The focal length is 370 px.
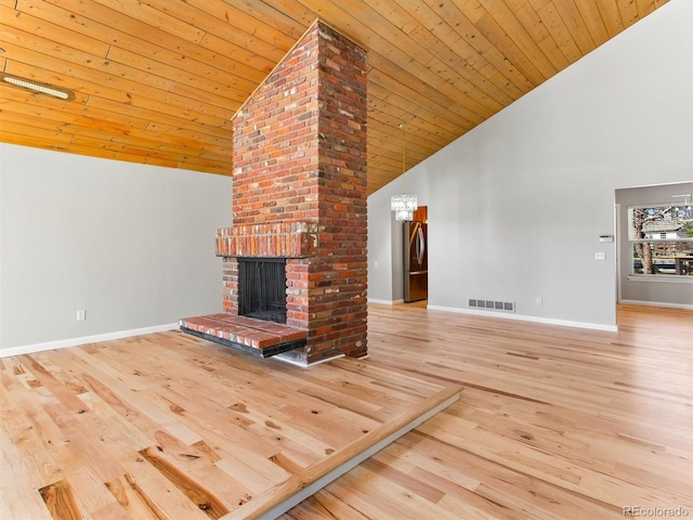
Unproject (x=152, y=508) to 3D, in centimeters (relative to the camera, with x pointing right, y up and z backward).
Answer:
(-81, -104, -154)

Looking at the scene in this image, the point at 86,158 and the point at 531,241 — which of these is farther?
the point at 531,241

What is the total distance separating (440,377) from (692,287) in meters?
6.56

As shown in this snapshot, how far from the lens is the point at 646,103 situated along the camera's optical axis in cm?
490

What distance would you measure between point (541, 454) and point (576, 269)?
4133 millimetres

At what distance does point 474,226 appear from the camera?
6.44 metres

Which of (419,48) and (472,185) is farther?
(472,185)

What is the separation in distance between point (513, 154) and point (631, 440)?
4.79 meters

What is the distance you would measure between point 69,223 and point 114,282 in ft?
2.81

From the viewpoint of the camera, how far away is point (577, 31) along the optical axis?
4656 millimetres

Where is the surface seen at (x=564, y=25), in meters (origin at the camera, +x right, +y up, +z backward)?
(2.63, 2.83, -4.43)

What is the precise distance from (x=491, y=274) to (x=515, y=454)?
4512mm

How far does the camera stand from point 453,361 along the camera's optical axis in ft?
12.5

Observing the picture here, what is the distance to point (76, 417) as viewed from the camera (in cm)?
239

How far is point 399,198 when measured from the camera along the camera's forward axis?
5.27 metres

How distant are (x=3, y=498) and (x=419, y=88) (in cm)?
511

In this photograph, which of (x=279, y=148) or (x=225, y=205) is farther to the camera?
(x=225, y=205)

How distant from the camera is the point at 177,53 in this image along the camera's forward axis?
3.33 m

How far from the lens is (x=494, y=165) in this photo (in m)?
6.19

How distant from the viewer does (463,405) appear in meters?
2.74

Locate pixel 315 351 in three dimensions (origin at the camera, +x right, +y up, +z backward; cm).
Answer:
(-28, -84, -337)

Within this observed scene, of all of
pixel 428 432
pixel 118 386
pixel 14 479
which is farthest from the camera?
pixel 118 386

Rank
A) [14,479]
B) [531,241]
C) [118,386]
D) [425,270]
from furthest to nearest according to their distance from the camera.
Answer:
[425,270] → [531,241] → [118,386] → [14,479]
